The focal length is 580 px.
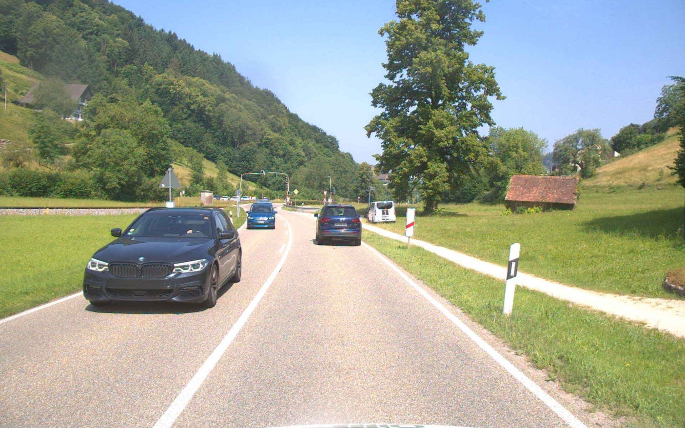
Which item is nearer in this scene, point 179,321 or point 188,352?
point 188,352

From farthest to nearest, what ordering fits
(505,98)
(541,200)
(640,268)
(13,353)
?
1. (505,98)
2. (541,200)
3. (640,268)
4. (13,353)

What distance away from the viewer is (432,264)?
16025 mm

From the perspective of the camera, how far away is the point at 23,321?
25.0ft

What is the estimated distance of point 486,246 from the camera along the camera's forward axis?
75.1ft

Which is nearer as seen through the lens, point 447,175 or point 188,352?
point 188,352

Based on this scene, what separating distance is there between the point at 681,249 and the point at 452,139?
45.9m

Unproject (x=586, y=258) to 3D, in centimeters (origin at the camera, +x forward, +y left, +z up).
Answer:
(1874, -775, -147)

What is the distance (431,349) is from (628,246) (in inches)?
619

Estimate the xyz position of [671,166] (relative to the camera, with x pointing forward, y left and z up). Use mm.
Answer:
(27808, -15610, 2029)

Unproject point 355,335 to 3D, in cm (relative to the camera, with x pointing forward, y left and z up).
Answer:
(716, -9, -147)

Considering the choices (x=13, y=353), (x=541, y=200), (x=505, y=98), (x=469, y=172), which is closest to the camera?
(x=13, y=353)

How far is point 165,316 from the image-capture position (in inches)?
318

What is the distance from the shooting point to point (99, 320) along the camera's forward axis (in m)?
7.83

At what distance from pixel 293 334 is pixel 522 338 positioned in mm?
2839

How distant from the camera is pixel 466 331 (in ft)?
24.3

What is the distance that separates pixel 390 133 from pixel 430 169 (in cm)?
673

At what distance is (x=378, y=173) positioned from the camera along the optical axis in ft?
210

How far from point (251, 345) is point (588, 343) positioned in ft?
12.7

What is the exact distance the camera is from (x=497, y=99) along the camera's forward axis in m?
61.0

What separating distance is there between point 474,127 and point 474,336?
184 feet

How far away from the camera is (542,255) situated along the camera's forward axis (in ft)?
65.6
